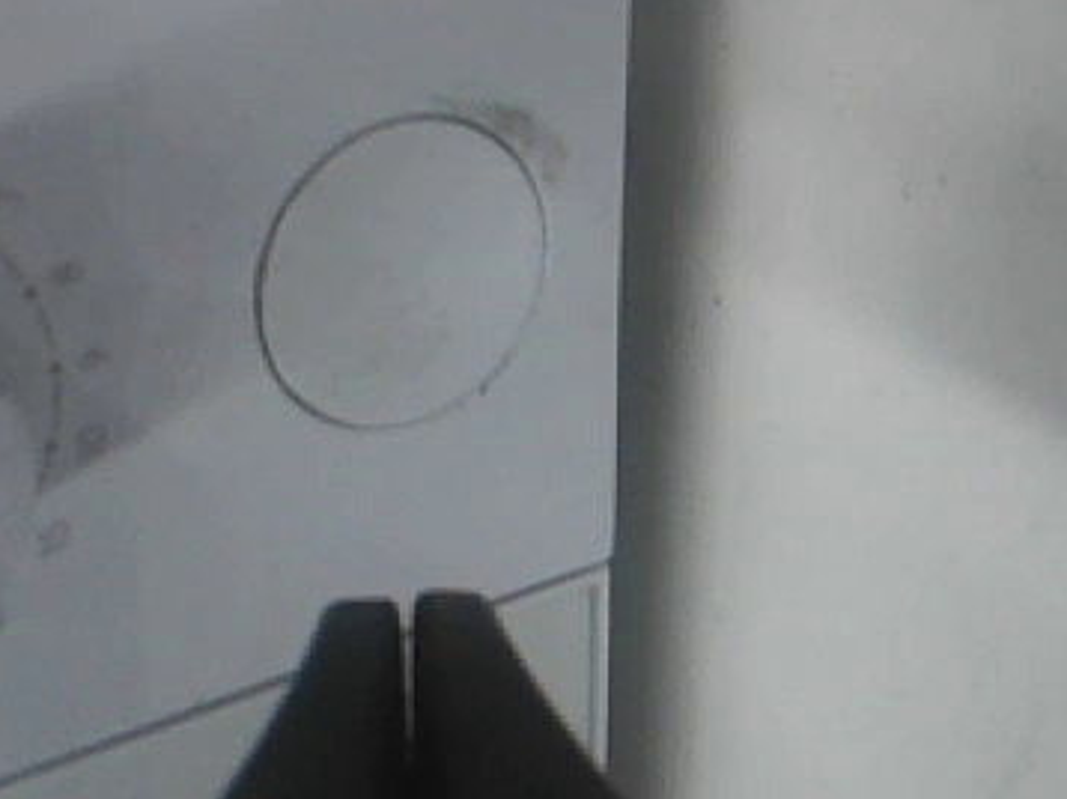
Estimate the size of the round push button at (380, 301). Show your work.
True size ~ 3.5 cm
Edges: (298, 405), (506, 144)
Size in pixels = sqrt((506 - 298)**2 + (405 - 144)**2) = 334 px
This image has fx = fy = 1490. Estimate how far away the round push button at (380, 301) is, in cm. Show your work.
Distance from the camera = focal length * true size / size in pixels = 1490 * 3.5 / 334 = 15.6 cm
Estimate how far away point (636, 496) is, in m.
0.20
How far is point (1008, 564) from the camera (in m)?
0.14
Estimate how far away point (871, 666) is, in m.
0.16
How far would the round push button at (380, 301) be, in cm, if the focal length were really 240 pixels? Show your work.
Distance from the camera = focal length * true size / size in pixels = 240 * 3.5 / 334 = 2.5 cm
